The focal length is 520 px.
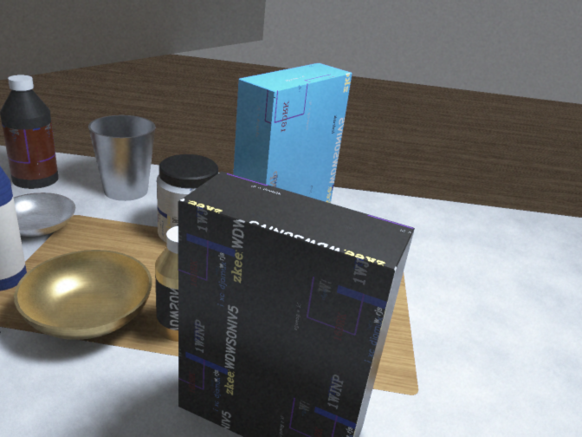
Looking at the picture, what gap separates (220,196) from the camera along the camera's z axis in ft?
1.21

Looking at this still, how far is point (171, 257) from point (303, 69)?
33.1 cm

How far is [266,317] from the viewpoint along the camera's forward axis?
1.214ft

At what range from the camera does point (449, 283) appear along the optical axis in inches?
26.30

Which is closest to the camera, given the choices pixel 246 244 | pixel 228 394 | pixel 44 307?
pixel 246 244

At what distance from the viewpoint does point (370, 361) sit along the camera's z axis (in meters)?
0.35

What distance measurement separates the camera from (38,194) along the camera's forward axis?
70.5cm

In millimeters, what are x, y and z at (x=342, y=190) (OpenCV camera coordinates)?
(86, -47, 870)

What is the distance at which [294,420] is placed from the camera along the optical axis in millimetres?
405

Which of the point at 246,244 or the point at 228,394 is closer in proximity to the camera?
the point at 246,244

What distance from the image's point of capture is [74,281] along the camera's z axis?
1.882 feet

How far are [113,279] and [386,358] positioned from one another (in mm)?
310

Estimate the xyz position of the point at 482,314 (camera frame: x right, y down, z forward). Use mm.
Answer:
(228, 114, 621)

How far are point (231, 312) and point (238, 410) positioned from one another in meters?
0.10

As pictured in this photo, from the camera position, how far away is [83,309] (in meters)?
0.55

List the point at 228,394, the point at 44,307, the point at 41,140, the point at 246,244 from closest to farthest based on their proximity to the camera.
the point at 246,244, the point at 228,394, the point at 44,307, the point at 41,140

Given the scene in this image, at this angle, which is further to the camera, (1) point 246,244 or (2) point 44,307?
(2) point 44,307

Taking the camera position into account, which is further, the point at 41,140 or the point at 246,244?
the point at 41,140

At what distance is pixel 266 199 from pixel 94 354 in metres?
0.26

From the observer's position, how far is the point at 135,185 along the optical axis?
75.5cm

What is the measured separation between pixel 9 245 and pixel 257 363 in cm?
32.5

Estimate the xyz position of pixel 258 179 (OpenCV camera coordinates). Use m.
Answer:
(-0.041, -0.049, 0.654)

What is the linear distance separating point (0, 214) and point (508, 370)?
547 millimetres
